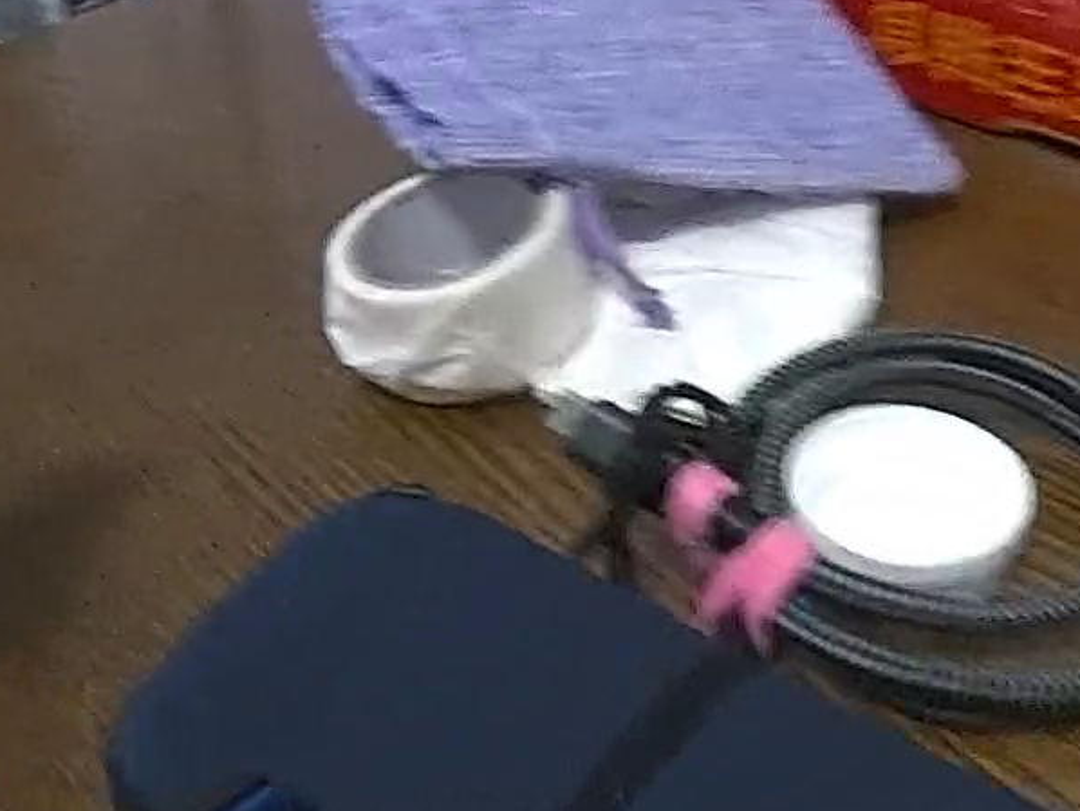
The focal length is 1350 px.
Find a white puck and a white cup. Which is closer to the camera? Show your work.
White puck: at (914, 508), depth ~ 22.4 cm
White cup: at (463, 291), depth ~ 24.8 cm
Depths: 22.4 < 24.8
Closer: white puck
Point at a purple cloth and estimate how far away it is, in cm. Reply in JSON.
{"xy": [625, 65], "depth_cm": 31.0}
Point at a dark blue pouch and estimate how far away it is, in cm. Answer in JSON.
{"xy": [589, 797], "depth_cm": 13.1}
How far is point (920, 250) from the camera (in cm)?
32.3
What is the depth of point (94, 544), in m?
0.232
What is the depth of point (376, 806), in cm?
13.1
